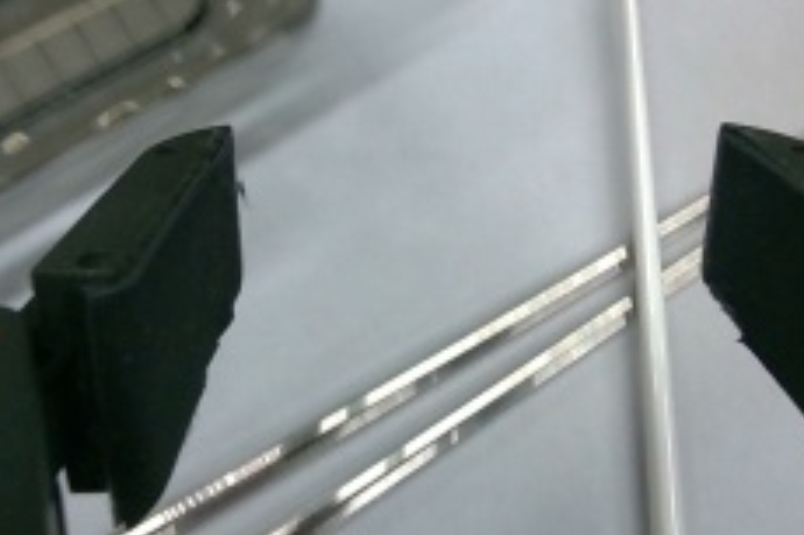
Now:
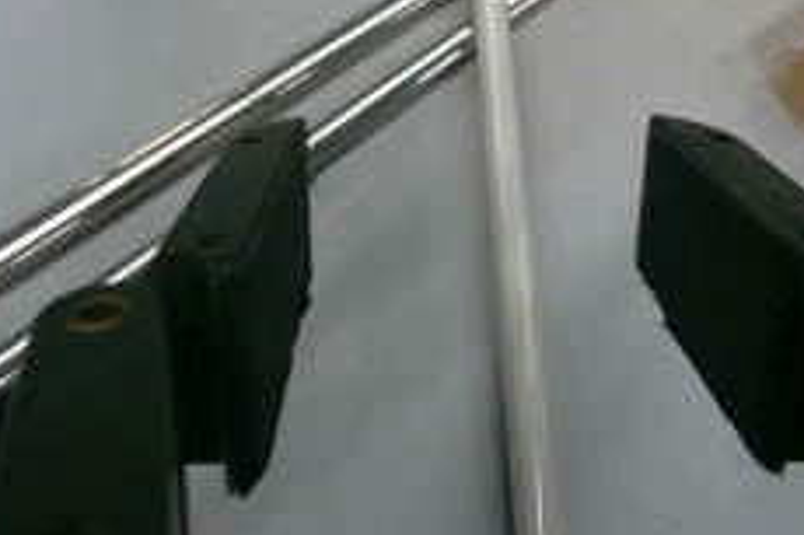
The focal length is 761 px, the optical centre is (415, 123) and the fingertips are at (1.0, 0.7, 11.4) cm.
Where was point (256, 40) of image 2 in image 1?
[471, 293]
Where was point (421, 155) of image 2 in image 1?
[590, 398]
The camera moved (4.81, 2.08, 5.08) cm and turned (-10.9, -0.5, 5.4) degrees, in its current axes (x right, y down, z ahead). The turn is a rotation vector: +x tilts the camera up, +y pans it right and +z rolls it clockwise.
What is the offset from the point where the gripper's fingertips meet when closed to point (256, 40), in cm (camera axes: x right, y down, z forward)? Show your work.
Match in image 1: (471, 293)
Lens distortion: small
With the camera's turn undone = (471, 293) rotated by (10.9, 0.5, -5.4) degrees = (485, 140)
Shift in x = 485 - 256 = 229 px
Pixels from centre = 485 - 415 = 70 px
Depth = (focal length × move right - pixels from centre × move ahead) / shift = (761 × 4.81 - 70 × 5.08) / 229 = (3660.41 - 355.6) / 229 = 3304.81 / 229 = 14.4 cm
Right of the camera = (x - centre x) × depth / focal length = (256 - 415) × 14.4 / 761 = -3.0 cm
Down from the camera = (y - centre y) × depth / focal length = (40 - 123) × 14.4 / 761 = -1.6 cm
From the fingertips = (right, down, depth) - fingertips = (-3.0, -1.6, 14.4) - (1.0, 0.7, 11.4) = (-4.0, -2.3, 3.0) cm
Is that point where the fingertips would close? no
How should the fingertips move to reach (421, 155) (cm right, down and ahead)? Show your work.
Match in image 1: (590, 398)
Lens distortion: small
With the camera's turn undone = (590, 398) rotated by (10.9, 0.5, -5.4) degrees = (606, 227)
Shift in x = 606 - 421 = 185 px
Pixels from centre = 606 - 415 = 191 px
Depth = (focal length × move right - pixels from centre × move ahead) / shift = (761 × 4.81 - 191 × 5.08) / 185 = (3660.41 - 970.28) / 185 = 2690.13 / 185 = 14.5 cm
Right of the camera = (x - centre x) × depth / focal length = (421 - 415) × 14.5 / 761 = 0.1 cm
Down from the camera = (y - centre y) × depth / focal length = (155 - 123) × 14.5 / 761 = 0.6 cm
From the fingertips = (right, down, depth) - fingertips = (0.1, 0.6, 14.5) - (1.0, 0.7, 11.4) = (-0.9, -0.1, 3.1) cm
Is that point where the fingertips would close? no
